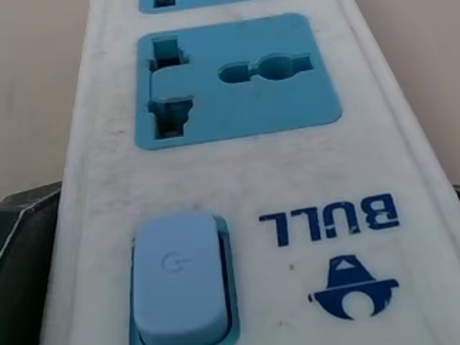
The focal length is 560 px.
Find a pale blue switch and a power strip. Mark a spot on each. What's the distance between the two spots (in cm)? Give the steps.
Pale blue switch: at (180, 305), depth ≈ 6.4 cm
Power strip: at (275, 274), depth ≈ 6.9 cm
Gap in the image plane ≈ 1.2 cm
Depth gap = 6.9 − 6.4 = 0.5 cm
Distance = √(gap in the image plane² + depth gap²) = √(1.2² + 0.5²) = 1.3 cm
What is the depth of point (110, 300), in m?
0.068
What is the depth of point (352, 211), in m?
0.073
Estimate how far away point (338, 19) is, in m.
0.105
